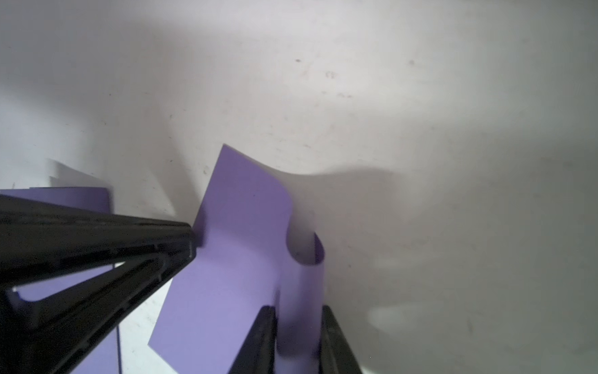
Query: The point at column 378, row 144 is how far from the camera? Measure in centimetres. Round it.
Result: The camera is 9 centimetres from the point at column 378, row 144.
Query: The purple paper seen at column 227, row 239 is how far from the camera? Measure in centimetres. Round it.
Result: The camera is 11 centimetres from the purple paper seen at column 227, row 239.
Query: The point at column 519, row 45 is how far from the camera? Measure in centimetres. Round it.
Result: The camera is 7 centimetres from the point at column 519, row 45.
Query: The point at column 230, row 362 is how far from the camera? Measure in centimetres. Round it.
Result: The camera is 11 centimetres from the point at column 230, row 362.
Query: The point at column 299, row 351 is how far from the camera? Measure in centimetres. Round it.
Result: The camera is 7 centimetres from the point at column 299, row 351.
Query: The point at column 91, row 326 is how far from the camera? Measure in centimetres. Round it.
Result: The camera is 8 centimetres from the point at column 91, row 326.
